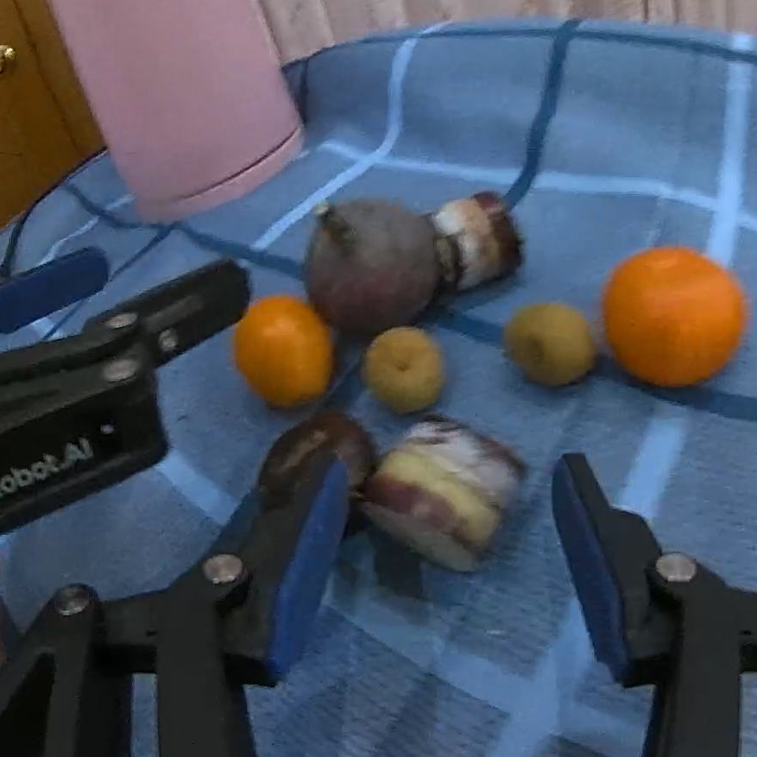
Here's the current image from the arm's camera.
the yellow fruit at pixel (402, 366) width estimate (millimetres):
26
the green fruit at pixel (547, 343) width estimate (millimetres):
26
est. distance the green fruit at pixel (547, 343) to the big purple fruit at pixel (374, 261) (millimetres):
62
